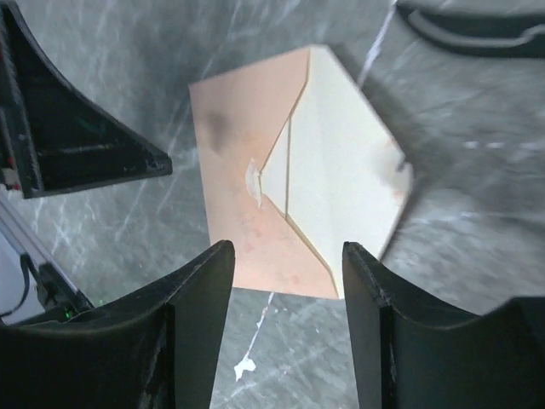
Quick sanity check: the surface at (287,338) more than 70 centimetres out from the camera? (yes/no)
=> no
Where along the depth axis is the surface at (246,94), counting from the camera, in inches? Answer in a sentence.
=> In this image, the depth of the surface at (246,94) is roughly 10.2 inches.
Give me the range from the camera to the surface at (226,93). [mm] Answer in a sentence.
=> In camera coordinates, the surface at (226,93) has a depth of 270 millimetres.
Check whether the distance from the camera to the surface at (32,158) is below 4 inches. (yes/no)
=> no
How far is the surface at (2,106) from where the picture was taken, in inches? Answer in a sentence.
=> The range from the camera to the surface at (2,106) is 7.9 inches.
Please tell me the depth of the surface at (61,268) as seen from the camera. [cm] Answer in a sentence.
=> The surface at (61,268) has a depth from the camera of 51.5 centimetres.
